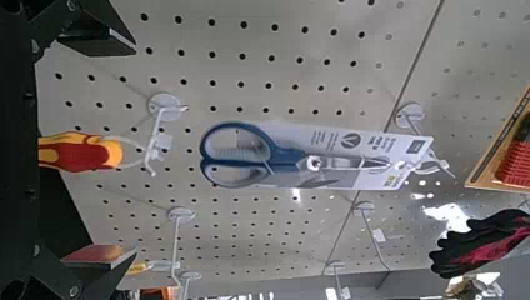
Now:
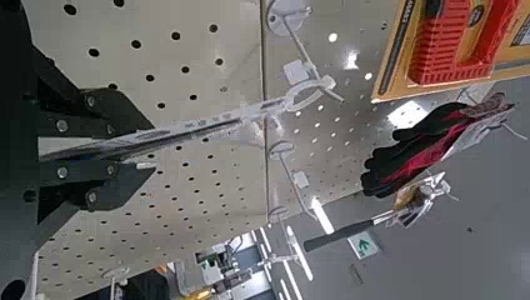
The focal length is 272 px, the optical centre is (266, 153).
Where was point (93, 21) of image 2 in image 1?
[301, 94]
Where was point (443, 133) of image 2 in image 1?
[511, 232]
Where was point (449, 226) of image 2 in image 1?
out of view
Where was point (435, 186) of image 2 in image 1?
[488, 286]
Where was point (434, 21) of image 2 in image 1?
[522, 144]
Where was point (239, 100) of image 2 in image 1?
hidden
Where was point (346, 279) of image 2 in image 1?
out of view
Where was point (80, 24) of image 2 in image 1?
[294, 94]
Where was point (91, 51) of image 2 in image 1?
[288, 109]
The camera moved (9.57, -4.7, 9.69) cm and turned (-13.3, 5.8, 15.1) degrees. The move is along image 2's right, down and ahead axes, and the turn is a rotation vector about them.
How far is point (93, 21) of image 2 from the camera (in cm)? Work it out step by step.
Match in image 1: (301, 94)
Lens distortion: small
With the camera's turn undone = (301, 94) rotated by (13.3, -5.8, -15.1) degrees = (249, 20)
Disparity in x = 249 - 93 = 156 px
Pixels from centre = 249 - 266 = -17 px
Depth = (focal length × move right - pixels from centre × move ahead) / disparity = (272 × 9.57 - (-17) × 9.69) / 156 = (2603.04 - (-164.73)) / 156 = 2767.77 / 156 = 17.7 cm
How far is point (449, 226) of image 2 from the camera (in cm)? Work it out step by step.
Match in image 1: out of view, so can't triangulate
Estimated depth ≈ 178.6 cm
